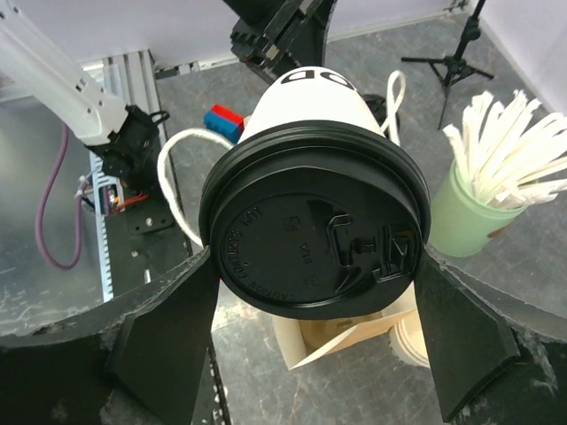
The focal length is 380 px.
1. Quick check: width of the lid seen at (315, 208)?
Close to 8.2 cm.
2. Work out whether the lid seen at (315, 208) or the red-and-blue block seen at (224, 121) is the more distant one.
The red-and-blue block is the farther one.
